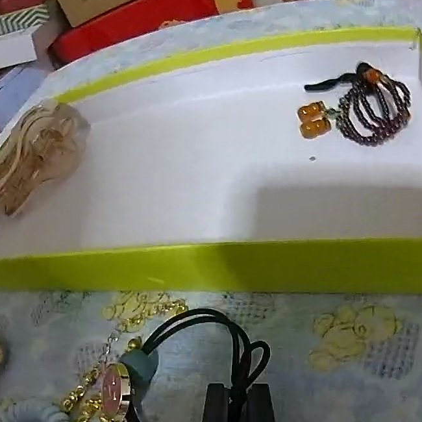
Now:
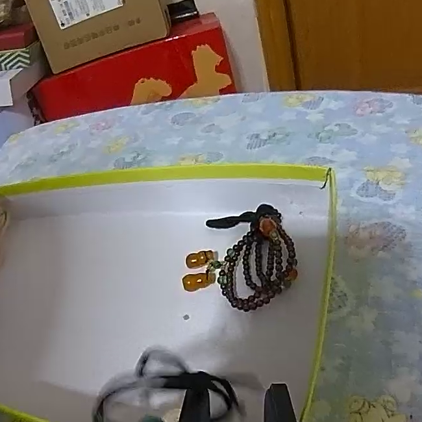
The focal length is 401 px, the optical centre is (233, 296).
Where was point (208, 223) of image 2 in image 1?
[306, 88]
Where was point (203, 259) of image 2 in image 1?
[316, 109]
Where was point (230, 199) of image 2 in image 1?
[322, 67]
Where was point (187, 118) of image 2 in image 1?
[244, 24]
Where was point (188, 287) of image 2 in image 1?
[308, 134]
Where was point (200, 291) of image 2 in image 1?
[320, 137]
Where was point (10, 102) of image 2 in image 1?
[33, 56]
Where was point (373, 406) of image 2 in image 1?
out of view
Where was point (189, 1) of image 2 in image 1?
out of view
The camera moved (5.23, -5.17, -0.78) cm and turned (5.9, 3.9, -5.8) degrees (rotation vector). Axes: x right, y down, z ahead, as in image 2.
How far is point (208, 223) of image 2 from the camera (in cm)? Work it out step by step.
Same point in image 1: (306, 88)
Lens distortion: too large to triangulate
Depth ≈ 22.4 cm
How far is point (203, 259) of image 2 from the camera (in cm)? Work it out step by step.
Same point in image 1: (316, 109)
Lens distortion: too large to triangulate
Depth ≈ 20.1 cm
